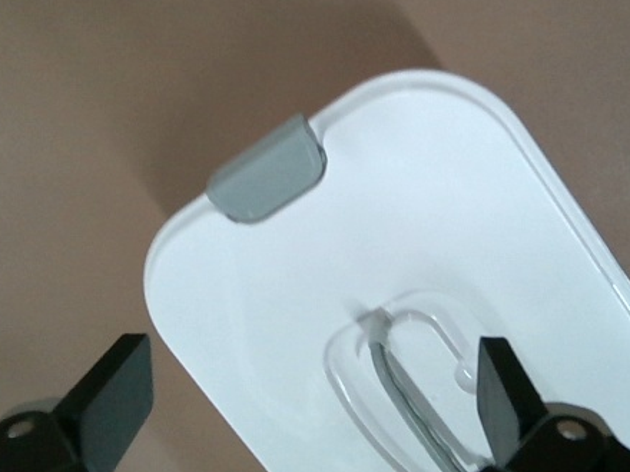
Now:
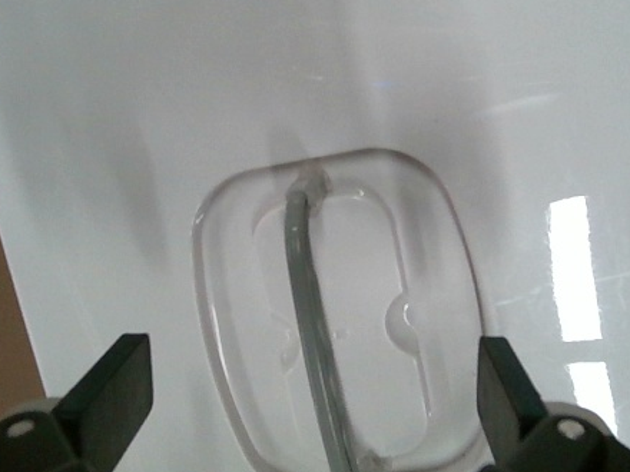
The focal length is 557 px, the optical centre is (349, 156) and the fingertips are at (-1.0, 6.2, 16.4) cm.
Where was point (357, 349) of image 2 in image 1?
[447, 403]
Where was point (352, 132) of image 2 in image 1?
[391, 288]
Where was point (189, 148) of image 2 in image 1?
[303, 327]
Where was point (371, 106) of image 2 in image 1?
[396, 271]
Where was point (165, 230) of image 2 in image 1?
[308, 373]
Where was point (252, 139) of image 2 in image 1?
[336, 311]
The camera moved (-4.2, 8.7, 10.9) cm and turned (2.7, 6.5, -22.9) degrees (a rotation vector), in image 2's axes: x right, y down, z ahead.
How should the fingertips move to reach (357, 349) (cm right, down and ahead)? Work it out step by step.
Same point in image 1: (447, 403)
Lens distortion: small
Corrected for the turn = (447, 403) rotated by (-2.7, -6.5, 22.9) degrees = (275, 440)
Disparity in y = 440 - 349 = 91 px
Pixels from centre = 440 - 156 = 284 px
Depth = (focal length * move down - pixels from centre * move ahead) / disparity = (557 * 8.7 - 284 * 10.9) / 91 = (4845.9 - 3095.6) / 91 = 1750.3 / 91 = 19.2 cm
Right of the camera = (x - centre x) * depth / focal length = (357 - 349) * 19.2 / 557 = 0.3 cm
Down from the camera = (y - centre y) * depth / focal length = (349 - 156) * 19.2 / 557 = 6.7 cm
From the fingertips = (right, down, depth) - fingertips = (0.3, 6.7, 19.2) - (-1.0, 6.2, 16.4) = (1.3, 0.5, 2.8) cm
If I closed now, would that point be between the fingertips? no
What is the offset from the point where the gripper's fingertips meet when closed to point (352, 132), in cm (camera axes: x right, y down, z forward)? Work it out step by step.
Same point in image 1: (391, 288)
Lens distortion: small
Corrected for the turn = (391, 288) rotated by (-2.7, -6.5, 22.9) degrees = (269, 309)
Disparity in y = 309 - 132 = 177 px
Pixels from centre = 309 - 156 = 153 px
Depth = (focal length * move down - pixels from centre * move ahead) / disparity = (557 * 8.7 - 153 * 10.9) / 177 = (4845.9 - 1667.7) / 177 = 3178.2 / 177 = 18.0 cm
Right of the camera = (x - centre x) * depth / focal length = (352 - 349) * 18.0 / 557 = 0.1 cm
Down from the camera = (y - centre y) * depth / focal length = (132 - 156) * 18.0 / 557 = -0.8 cm
From the fingertips = (right, down, depth) - fingertips = (0.1, -0.8, 18.0) - (-1.0, 6.2, 16.4) = (1.1, -7.0, 1.6) cm
If I closed now, would that point be between the fingertips? no
